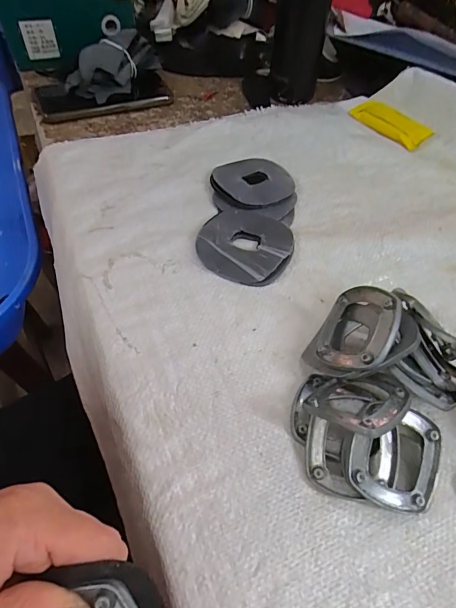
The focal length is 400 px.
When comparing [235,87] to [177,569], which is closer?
[177,569]

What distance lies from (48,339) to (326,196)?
0.832m

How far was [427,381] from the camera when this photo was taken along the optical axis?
0.870 feet

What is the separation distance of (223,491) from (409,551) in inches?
4.52

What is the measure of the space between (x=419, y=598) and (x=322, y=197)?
1.153 feet

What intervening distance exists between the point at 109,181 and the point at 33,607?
36.1cm

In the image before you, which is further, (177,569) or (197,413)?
(197,413)

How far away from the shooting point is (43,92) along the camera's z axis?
54.3 centimetres

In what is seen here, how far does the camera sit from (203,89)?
0.571 meters

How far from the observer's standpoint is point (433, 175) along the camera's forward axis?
18.45 inches

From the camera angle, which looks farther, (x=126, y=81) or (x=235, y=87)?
(x=235, y=87)

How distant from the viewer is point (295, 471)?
259 millimetres

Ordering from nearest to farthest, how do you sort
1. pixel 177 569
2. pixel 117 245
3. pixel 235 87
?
pixel 177 569, pixel 117 245, pixel 235 87

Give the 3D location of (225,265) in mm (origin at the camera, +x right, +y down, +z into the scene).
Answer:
(-3, -35, 354)

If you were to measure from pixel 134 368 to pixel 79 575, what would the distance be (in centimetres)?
15.1

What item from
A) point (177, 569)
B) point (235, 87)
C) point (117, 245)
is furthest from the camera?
point (235, 87)

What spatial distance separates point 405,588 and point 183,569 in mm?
126

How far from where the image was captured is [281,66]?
557 millimetres

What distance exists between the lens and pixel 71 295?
0.345 meters

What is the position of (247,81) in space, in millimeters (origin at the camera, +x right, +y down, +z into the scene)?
(29, -331, 595)

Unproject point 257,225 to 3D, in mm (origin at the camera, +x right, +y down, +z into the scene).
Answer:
(28, -75, 381)

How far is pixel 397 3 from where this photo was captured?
685 mm

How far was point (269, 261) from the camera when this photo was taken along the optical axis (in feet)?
1.144
